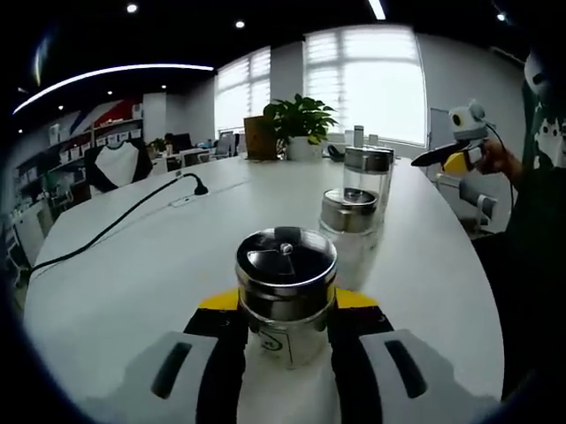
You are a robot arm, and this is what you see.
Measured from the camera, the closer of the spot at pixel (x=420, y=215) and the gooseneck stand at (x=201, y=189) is the spot at pixel (x=420, y=215).
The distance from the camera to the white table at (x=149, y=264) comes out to 18 centimetres.
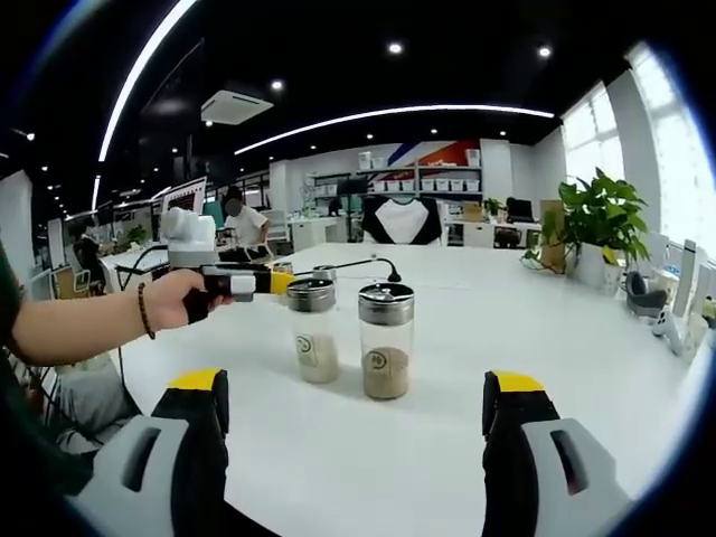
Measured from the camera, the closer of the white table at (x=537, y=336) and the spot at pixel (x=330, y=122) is the white table at (x=537, y=336).
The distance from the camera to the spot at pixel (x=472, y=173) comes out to 429 centimetres.
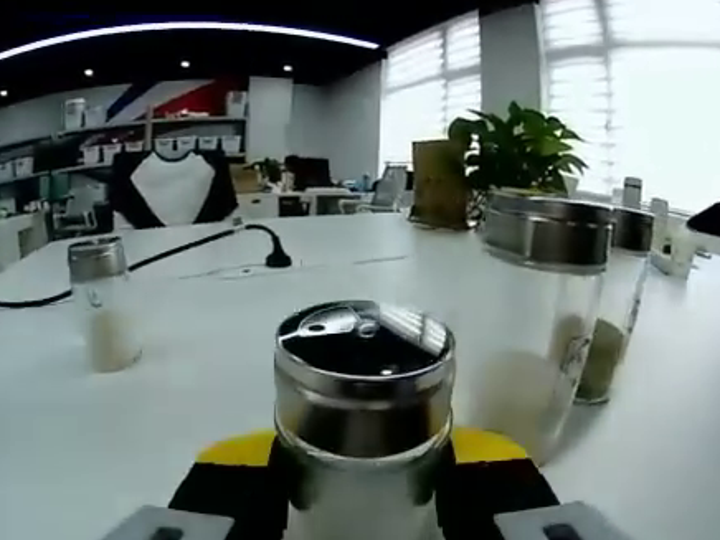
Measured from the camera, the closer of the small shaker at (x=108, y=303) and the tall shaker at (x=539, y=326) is the tall shaker.
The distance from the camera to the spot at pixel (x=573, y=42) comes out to 180 centimetres.
